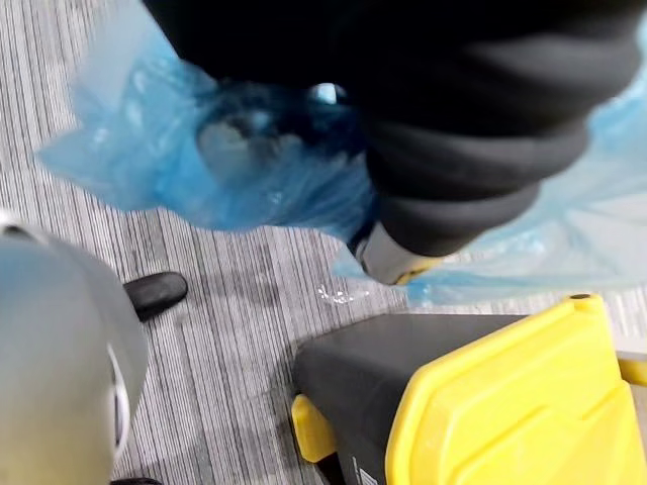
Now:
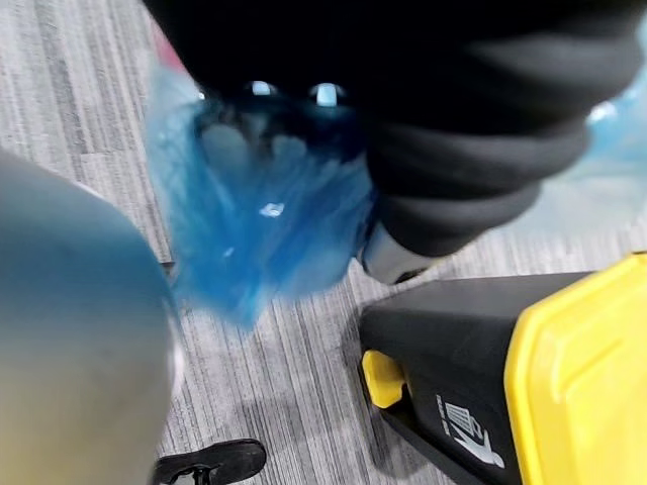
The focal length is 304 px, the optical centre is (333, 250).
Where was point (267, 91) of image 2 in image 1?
moved
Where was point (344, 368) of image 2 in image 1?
[271, 417]
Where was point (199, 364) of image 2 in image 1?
hidden
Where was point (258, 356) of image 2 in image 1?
[164, 404]
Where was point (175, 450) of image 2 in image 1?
out of view
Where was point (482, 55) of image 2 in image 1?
on the gripper
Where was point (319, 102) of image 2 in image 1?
moved
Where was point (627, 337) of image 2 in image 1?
[550, 403]
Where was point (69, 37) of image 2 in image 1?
out of view
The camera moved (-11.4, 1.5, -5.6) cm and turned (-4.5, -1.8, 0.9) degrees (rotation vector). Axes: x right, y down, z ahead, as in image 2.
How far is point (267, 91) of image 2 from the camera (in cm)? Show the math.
Same point in image 1: it moved, so can't triangulate
Depth by eye ≈ 7.8 cm
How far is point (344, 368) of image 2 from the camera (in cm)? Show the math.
Same point in image 1: (271, 417)
Lens distortion: small
Corrected for the turn = (271, 417) rotated by (4.5, 1.8, -0.9) degrees = (285, 387)
Parallax in x = 285 − 344 = -59 px
Pixels from centre = 285 − 333 = -48 px
Depth = (focal length × move right − pixels from centre × move ahead) / parallax = (304 × (-11.4) − (-48) × (-5.6)) / (-59) = (-3465.6 − 268.8) / (-59) = -3734.4 / (-59) = 63.3 cm
